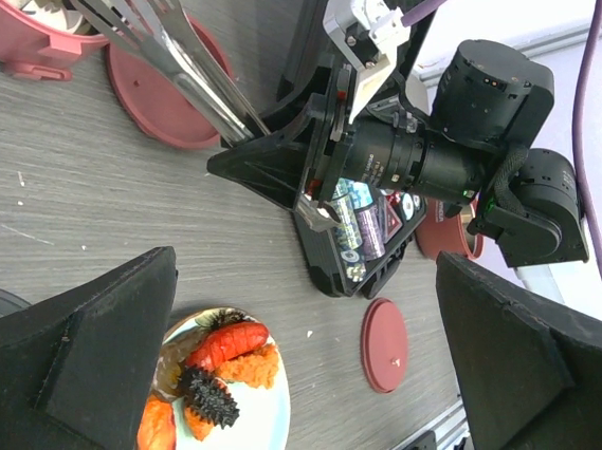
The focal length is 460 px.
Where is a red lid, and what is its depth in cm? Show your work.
Position in the image: (385, 338)
Edges: (385, 299), (385, 392)
Size in pixels = 392 - 299 = 93 px
Physical size ≈ 13.9 cm
Distance = focal length * physical size / size in pixels = 460 * 13.9 / 93 = 68.8 cm
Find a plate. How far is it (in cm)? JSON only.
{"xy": [273, 399], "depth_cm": 47.5}
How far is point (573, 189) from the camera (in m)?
0.33
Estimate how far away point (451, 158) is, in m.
0.32
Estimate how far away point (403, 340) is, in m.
0.76
